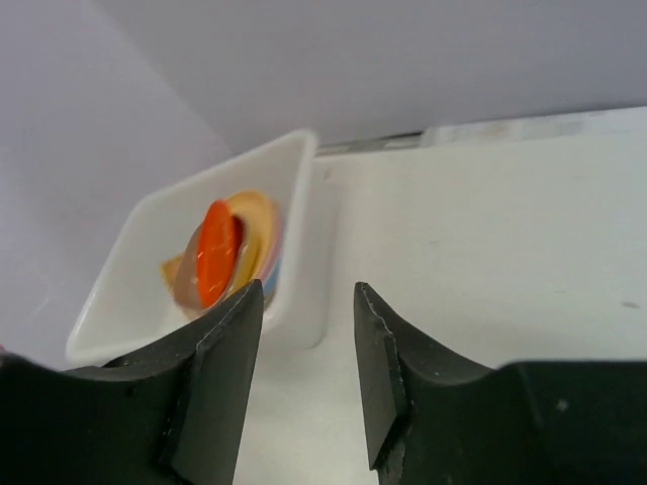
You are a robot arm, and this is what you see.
### Compared with the jaws, is the orange plate @ (216, 252) on the left or the right?
Left.

### I need the approach-axis distance from the fingertips to the orange plate @ (216, 252).
25.7 centimeters.

